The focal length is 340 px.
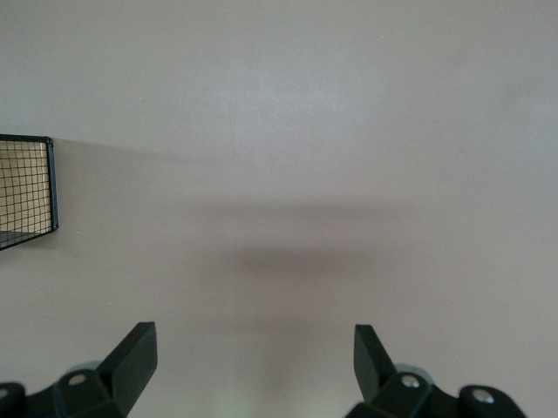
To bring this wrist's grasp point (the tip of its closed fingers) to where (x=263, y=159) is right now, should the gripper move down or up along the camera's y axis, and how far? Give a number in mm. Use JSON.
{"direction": "up", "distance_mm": 142}

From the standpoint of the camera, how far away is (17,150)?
20.17 inches

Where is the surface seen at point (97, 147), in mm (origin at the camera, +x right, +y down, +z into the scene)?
(-302, -103, 550)

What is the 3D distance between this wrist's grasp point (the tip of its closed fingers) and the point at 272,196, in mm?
405

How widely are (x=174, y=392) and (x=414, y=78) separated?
0.69 metres

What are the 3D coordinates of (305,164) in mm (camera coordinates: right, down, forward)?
(40, -75, 549)

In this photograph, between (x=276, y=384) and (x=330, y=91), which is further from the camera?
(x=276, y=384)

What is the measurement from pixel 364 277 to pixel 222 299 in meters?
0.25

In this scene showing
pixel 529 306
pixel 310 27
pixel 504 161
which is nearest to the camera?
pixel 310 27

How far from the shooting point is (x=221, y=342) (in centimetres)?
61.1

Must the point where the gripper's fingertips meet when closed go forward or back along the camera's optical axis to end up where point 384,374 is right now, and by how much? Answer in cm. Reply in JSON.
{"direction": "back", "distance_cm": 5.0}

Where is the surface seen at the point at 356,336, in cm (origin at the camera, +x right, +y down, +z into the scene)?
(3.3, 5.6, 14.8)

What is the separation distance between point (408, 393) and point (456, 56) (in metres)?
0.56

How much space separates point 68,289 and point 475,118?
74.9 cm

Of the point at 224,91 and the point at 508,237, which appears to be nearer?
the point at 224,91

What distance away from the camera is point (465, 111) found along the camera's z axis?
0.53 metres

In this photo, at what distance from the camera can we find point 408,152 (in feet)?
1.78

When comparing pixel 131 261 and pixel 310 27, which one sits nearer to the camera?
pixel 310 27

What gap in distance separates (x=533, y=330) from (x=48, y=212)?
866 millimetres

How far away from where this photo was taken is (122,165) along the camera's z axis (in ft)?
1.82

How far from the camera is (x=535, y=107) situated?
0.53 m

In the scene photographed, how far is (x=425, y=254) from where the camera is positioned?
1.885 feet

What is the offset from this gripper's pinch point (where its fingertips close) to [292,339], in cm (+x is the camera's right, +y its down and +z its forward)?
(3.1, 17.3, 44.3)

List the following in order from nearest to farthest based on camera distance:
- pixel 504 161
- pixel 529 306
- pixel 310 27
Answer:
pixel 310 27, pixel 504 161, pixel 529 306

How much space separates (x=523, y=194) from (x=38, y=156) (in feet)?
2.60

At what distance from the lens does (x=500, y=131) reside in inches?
21.04

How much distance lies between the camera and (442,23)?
0.51 meters
